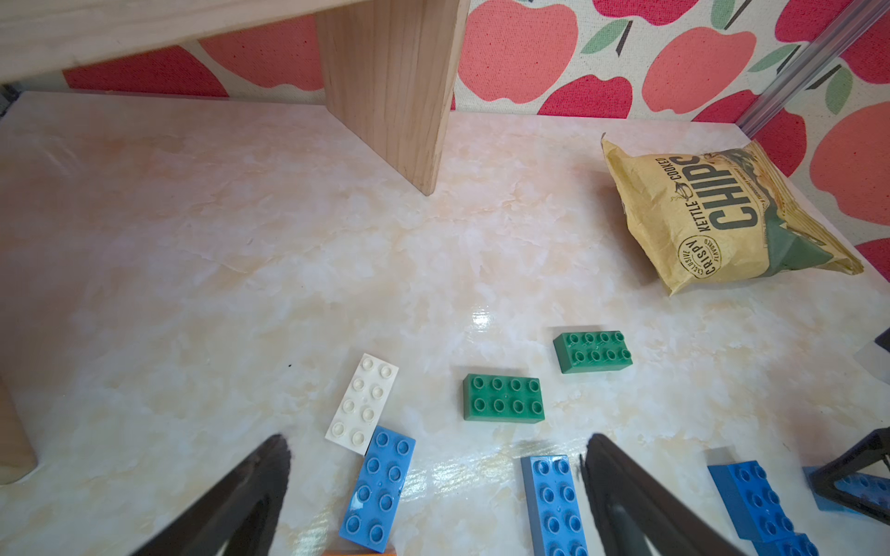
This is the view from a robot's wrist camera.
need width of the white brick near column 363, row 405
Measure in mm.

32 millimetres

How far into the scene is the blue brick near column 378, row 488, counting from the camera? Measure in mm.

212 millimetres

Calculate the distance from the blue brick near column 378, row 488 to the white brick near column 363, row 405. Measure in mm.

53 millimetres

